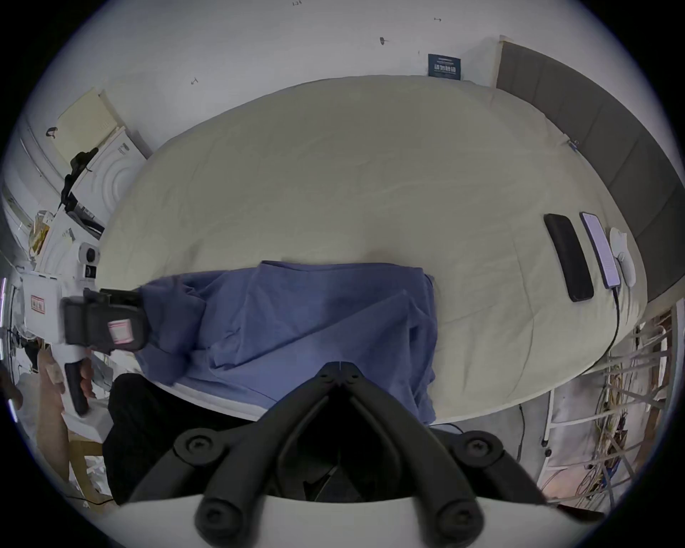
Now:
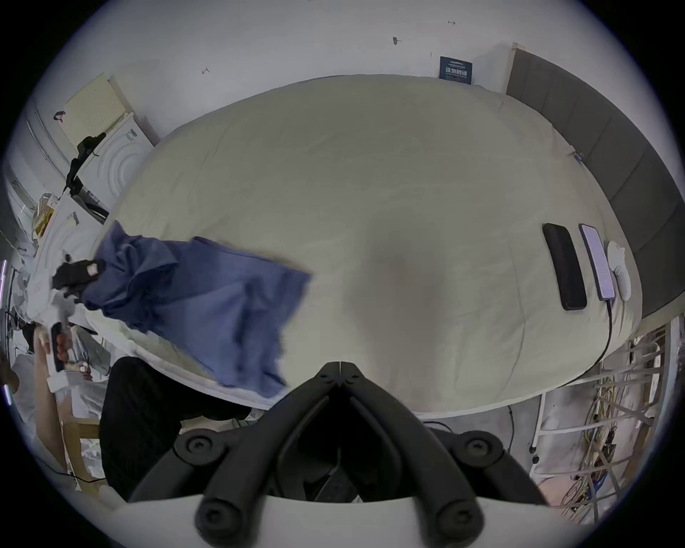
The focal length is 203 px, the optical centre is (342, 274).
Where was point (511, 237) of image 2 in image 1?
[512, 229]
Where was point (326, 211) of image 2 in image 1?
[320, 214]
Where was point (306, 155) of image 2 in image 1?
[296, 159]
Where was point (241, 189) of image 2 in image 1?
[232, 197]
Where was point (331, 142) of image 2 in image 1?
[322, 144]
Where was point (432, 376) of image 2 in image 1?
[440, 381]
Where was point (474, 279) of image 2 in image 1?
[478, 276]
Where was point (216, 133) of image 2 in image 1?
[206, 143]
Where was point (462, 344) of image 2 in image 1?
[470, 344]
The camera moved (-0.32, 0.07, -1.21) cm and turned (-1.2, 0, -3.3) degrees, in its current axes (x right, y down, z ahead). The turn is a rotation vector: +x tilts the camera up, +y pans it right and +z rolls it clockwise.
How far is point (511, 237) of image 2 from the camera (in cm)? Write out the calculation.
In image 1: (512, 229)
Lens distortion: too large to triangulate
Depth ~ 23.2 cm
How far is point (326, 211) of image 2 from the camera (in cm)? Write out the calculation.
In image 1: (320, 214)
Lens distortion: small
With the camera's turn undone = (320, 214) rotated by (1.2, 0, 3.3) degrees = (323, 208)
Disparity in x = 323 - 326 = -3 px, too small to triangulate
Depth ~ 28.2 cm
